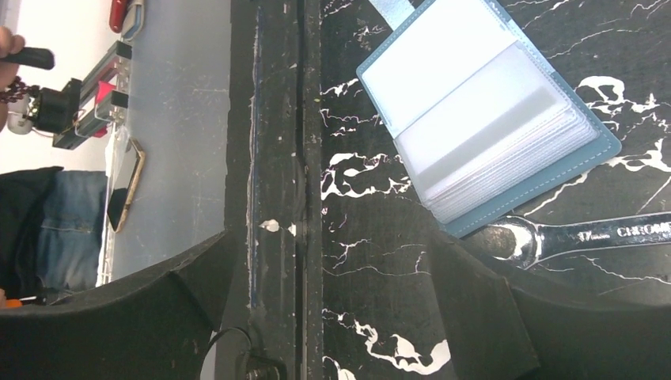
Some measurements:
1. To centre the card holder seen at [497, 132] by trimming the frame, which side should I trim, right or left?
a: left b: right
a
2. If I flick the card holder seen at [497, 132] sideways toward whichever left-or-right border of the image is closest, does it go right or left?
a: left b: right
b
